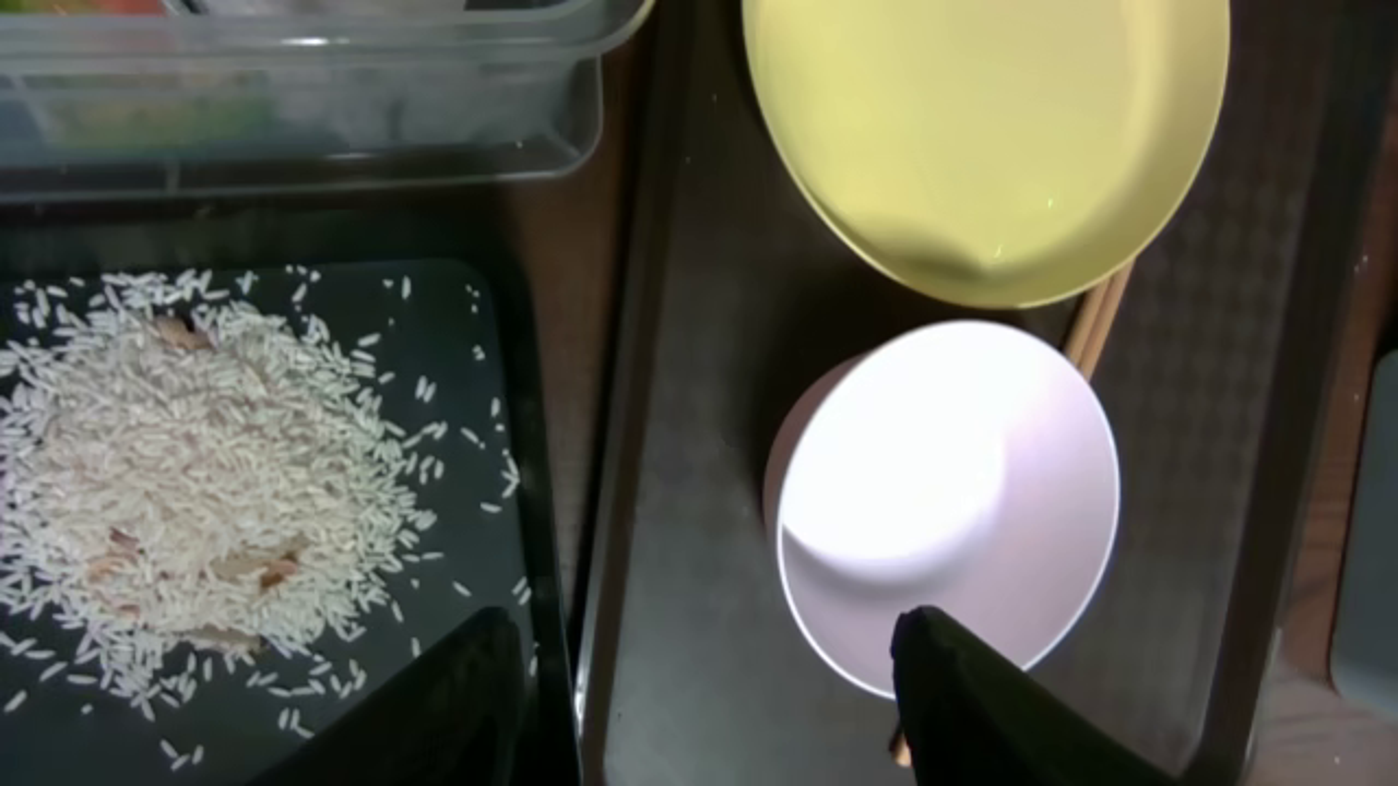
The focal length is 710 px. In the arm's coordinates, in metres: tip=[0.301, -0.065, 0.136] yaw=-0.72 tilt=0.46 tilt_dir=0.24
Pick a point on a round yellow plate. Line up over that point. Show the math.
Round yellow plate: at (992, 123)
Spot straight below the gripper: (582, 460)
Error right in the picture ~ 0.149 m
Error up in the picture ~ 0.119 m
Picture right, in the arm's axes = (cos(yaw), sin(yaw)) = (cos(-0.72), sin(-0.72)) = (0.752, -0.659)
Picture up, in the arm's axes = (-sin(yaw), cos(yaw)) = (0.659, 0.752)
Move = error right * picture right + error up * picture up = 0.149 * (0.752, -0.659) + 0.119 * (0.659, 0.752) = (0.190, -0.009) m
New position = tip + move = (0.301, -0.065) + (0.190, -0.009) = (0.491, -0.074) m
Length of the move = sqrt(0.190**2 + (-0.009)**2) = 0.190 m
Lined up to begin with (within 0.02 m)? 0.190 >= 0.02, so no
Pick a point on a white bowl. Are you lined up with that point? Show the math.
White bowl: at (944, 490)
Spot straight below the gripper: (582, 460)
Error right in the picture ~ 0.136 m
Error up in the picture ~ -0.017 m
Picture right, in the arm's axes = (cos(yaw), sin(yaw)) = (cos(-0.72), sin(-0.72)) = (0.752, -0.659)
Picture up, in the arm's axes = (-sin(yaw), cos(yaw)) = (0.659, 0.752)
Move = error right * picture right + error up * picture up = 0.136 * (0.752, -0.659) + (-0.017) * (0.659, 0.752) = (0.091, -0.102) m
New position = tip + move = (0.301, -0.065) + (0.091, -0.102) = (0.392, -0.167) m
Length of the move = sqrt(0.091**2 + (-0.102)**2) = 0.137 m
Lined up (within 0.02 m)? 0.137 >= 0.02, so no
